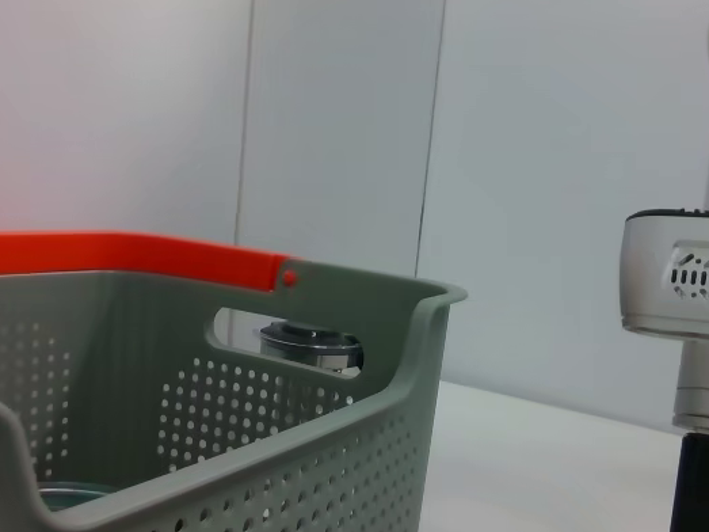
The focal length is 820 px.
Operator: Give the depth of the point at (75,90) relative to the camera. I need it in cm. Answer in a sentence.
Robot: Looking through the camera, the point at (75,90) is about 53.3 cm away.
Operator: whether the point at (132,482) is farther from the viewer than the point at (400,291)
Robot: yes
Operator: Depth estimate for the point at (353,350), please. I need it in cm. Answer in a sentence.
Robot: The camera sees the point at (353,350) at a depth of 63.2 cm.
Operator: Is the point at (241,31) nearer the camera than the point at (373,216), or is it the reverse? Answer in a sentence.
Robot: Of the two, the point at (241,31) and the point at (373,216), the one nearest the camera is the point at (241,31).
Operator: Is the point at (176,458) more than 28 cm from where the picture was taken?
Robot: yes
